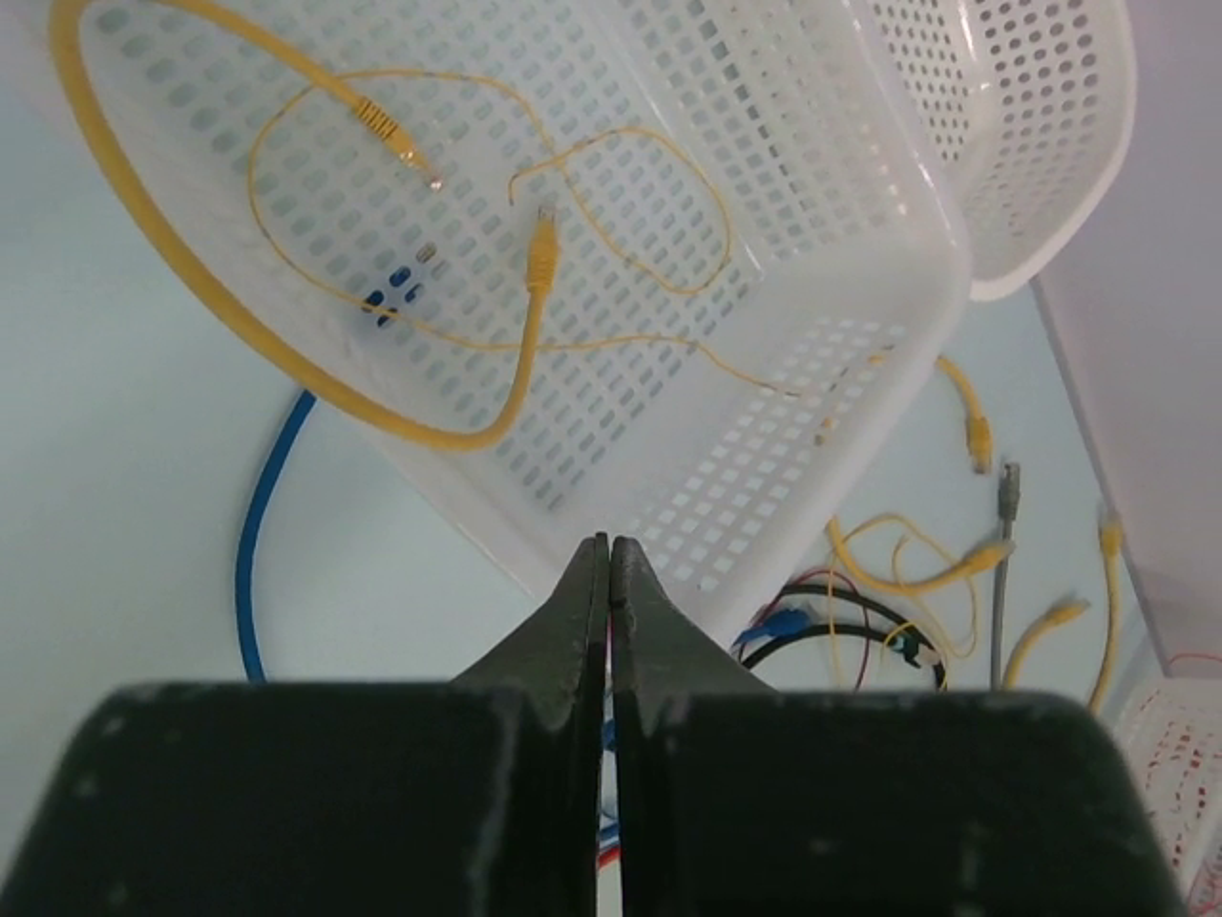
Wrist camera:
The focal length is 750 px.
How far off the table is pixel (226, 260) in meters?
Approximately 0.109 m
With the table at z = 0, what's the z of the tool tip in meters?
Approximately 0.201 m
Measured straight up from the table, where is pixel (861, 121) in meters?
Approximately 0.088 m
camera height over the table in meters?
Approximately 0.328 m
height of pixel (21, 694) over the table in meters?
Approximately 0.000 m
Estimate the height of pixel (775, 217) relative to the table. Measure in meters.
Approximately 0.028 m
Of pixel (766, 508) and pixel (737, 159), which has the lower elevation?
Pixel (737, 159)
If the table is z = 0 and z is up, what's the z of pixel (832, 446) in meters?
Approximately 0.098 m
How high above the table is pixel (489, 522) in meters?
Approximately 0.107 m
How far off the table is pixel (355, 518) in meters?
Approximately 0.000 m
